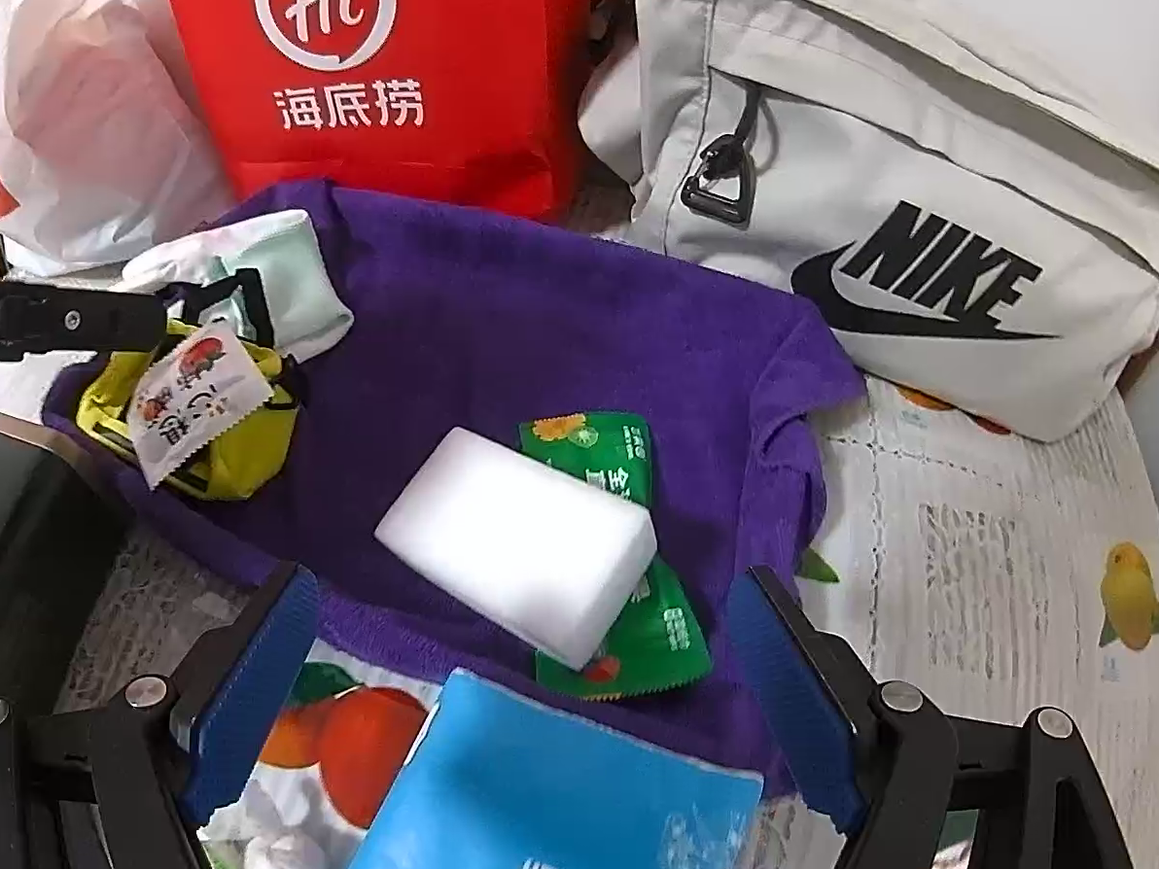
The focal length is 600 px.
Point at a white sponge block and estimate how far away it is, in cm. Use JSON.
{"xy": [530, 545], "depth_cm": 17.7}
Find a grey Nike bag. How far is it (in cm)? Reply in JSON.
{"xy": [827, 137], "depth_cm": 20.7}
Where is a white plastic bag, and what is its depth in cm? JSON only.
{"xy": [65, 123], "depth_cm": 25.9}
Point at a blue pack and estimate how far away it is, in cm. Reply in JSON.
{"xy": [546, 861], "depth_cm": 10.9}
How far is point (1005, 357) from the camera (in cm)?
21.7
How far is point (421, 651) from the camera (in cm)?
16.8
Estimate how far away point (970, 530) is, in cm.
21.5
